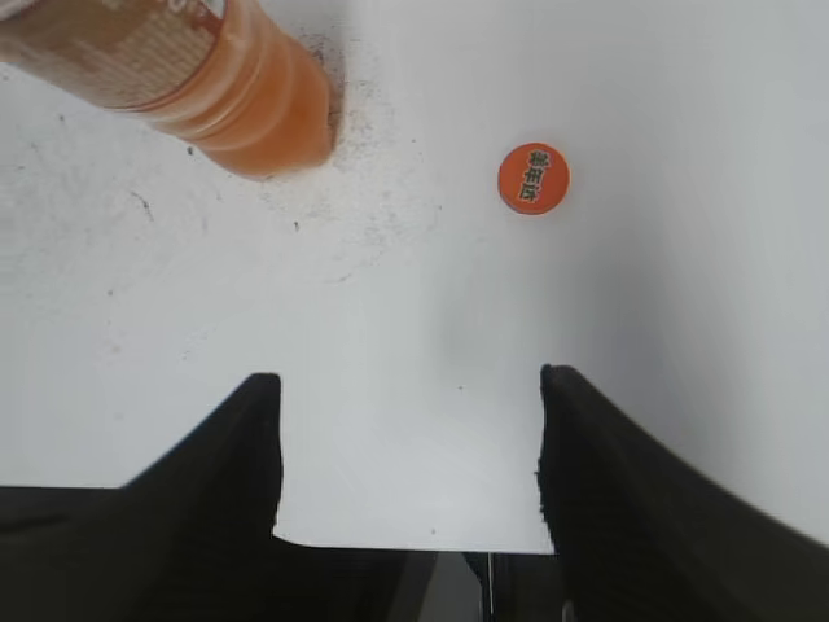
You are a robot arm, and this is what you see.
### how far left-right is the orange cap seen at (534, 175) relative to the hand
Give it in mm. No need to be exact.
right by 53 millimeters

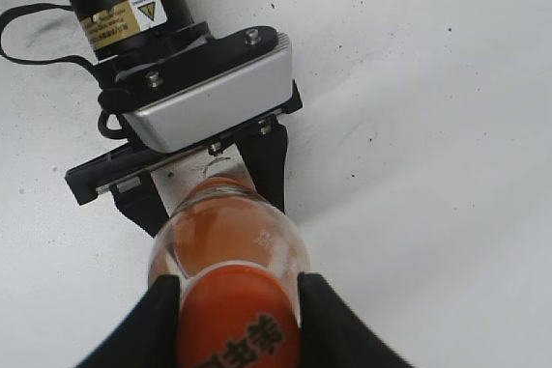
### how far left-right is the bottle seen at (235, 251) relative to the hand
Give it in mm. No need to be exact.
left by 1 millimeter

